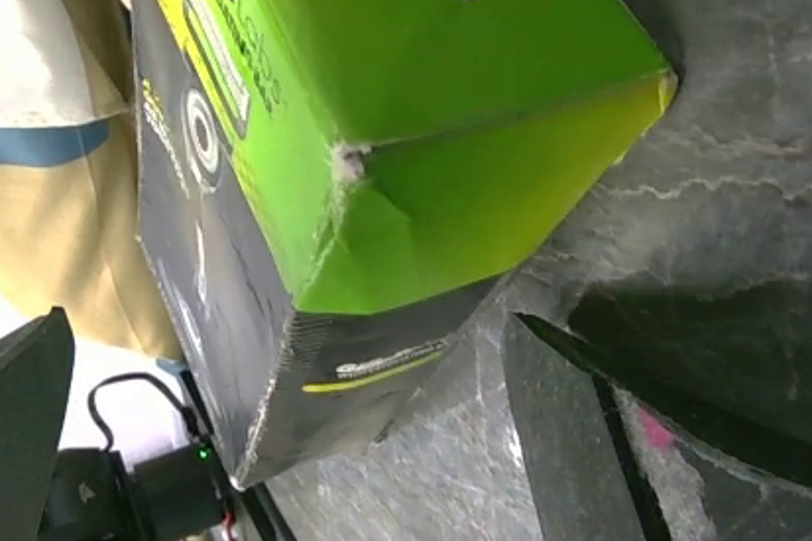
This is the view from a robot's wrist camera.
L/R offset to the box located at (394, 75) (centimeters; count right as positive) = +1.4
